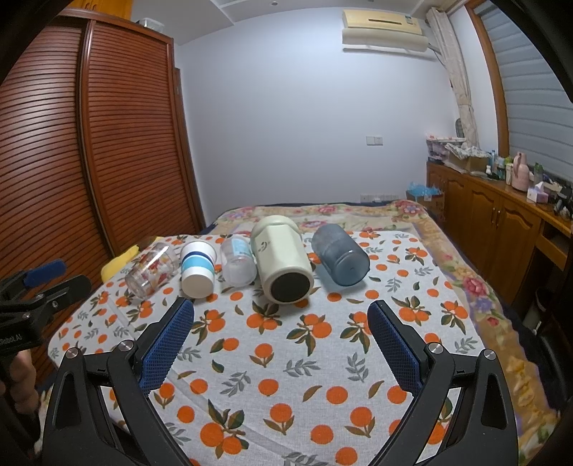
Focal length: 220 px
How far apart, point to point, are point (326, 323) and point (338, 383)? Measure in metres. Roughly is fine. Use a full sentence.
Taking depth into account, point (326, 323) and point (338, 383) are 0.1 metres apart.
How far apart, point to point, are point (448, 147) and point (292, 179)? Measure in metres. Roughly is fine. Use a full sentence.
Taking depth into account, point (448, 147) and point (292, 179) are 1.6 metres apart.
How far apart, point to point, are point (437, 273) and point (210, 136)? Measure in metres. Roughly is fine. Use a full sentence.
Taking depth into account, point (437, 273) and point (210, 136) are 2.4 metres apart.
